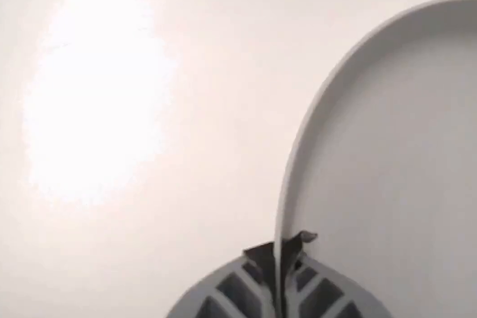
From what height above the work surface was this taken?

14.1 centimeters

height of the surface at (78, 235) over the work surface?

0.0 centimeters

